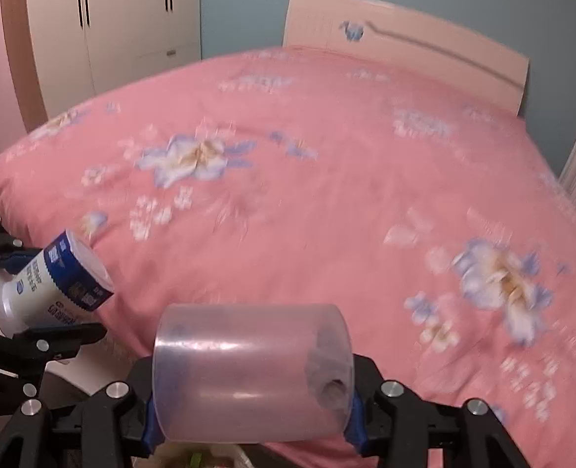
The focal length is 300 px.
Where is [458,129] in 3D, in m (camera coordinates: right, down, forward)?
(0.646, -0.399, 0.961)

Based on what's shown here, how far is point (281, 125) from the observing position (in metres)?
0.71

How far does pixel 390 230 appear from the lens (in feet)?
1.48

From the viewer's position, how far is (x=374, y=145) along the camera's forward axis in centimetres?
69.2

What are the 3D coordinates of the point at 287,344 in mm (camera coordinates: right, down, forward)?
(0, 33, 86)

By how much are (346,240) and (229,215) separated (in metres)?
0.17

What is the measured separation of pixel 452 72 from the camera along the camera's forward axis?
5.371 ft

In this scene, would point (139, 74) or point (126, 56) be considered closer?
point (126, 56)

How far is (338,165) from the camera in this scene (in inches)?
23.15

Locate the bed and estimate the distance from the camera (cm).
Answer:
(355, 181), 55.1 cm

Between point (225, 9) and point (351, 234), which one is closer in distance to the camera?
point (351, 234)

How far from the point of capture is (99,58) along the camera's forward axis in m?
1.55

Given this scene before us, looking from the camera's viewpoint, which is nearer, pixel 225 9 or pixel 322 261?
pixel 322 261

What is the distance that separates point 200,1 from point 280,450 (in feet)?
10.18

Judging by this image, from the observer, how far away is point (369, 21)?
66.69 inches

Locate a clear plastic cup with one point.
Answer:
[251,373]

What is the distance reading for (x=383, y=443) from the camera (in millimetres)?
61

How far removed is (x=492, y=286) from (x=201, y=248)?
429 millimetres
